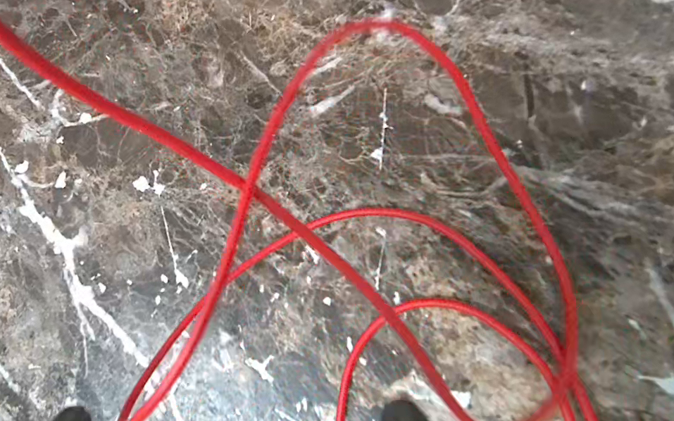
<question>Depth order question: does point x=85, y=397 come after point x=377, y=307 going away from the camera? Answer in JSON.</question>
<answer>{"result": true}</answer>
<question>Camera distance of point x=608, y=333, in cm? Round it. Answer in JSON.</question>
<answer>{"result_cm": 19}</answer>
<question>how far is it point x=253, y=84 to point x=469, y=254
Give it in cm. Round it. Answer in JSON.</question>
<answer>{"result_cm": 12}</answer>
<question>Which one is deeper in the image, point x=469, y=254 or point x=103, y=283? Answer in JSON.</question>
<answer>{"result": "point x=103, y=283"}</answer>
